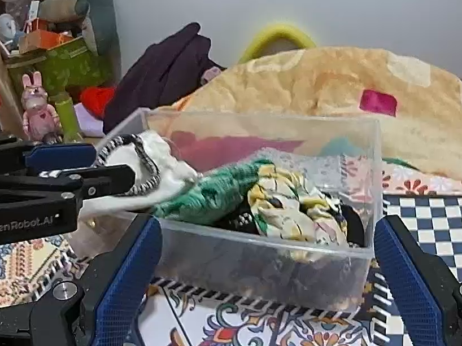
width across the green cloth at x=220, y=191: 0.030 m
